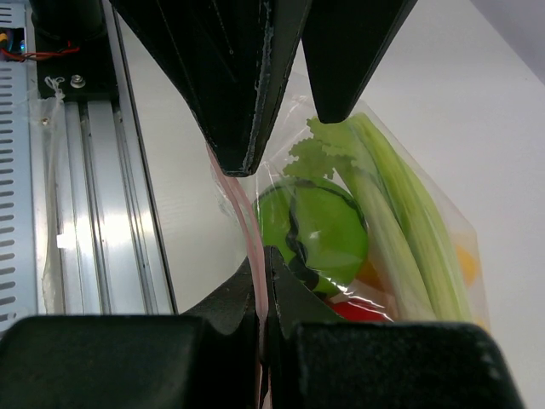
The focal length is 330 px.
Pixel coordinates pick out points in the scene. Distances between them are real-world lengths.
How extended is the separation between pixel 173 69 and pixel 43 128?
27.6cm

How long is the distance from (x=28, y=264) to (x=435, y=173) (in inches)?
16.83

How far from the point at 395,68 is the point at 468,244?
0.951 ft

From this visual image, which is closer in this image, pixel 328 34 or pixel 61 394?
pixel 61 394

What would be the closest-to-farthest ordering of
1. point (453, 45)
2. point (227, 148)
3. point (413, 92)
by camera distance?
point (227, 148)
point (413, 92)
point (453, 45)

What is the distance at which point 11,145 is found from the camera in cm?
28.6

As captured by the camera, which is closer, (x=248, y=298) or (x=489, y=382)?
(x=489, y=382)

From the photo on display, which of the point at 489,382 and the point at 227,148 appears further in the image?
the point at 227,148

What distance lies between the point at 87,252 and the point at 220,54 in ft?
0.762

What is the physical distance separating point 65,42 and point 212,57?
35.3 centimetres

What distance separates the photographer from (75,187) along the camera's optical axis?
0.284 meters

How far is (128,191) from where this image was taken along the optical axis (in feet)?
0.970

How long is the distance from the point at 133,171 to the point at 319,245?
0.675 feet

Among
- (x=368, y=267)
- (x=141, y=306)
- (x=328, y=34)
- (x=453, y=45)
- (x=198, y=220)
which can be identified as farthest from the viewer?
(x=453, y=45)

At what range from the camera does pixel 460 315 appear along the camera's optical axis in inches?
7.64

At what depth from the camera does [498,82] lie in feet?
1.857

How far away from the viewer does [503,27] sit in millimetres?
669

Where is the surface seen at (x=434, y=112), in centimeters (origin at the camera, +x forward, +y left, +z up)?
(47.4, -23.2, 13.5)

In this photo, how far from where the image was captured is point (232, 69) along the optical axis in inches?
3.38

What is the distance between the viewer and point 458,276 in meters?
0.199

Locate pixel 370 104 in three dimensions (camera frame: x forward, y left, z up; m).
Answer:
(0.446, -0.131, 0.138)

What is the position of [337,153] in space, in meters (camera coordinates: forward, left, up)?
(0.203, -0.040, 0.033)

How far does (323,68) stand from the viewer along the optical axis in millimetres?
140
